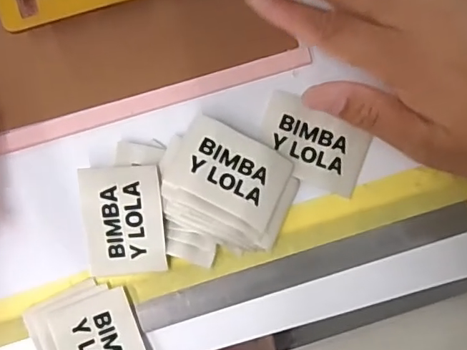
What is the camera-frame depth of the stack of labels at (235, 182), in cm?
25.9
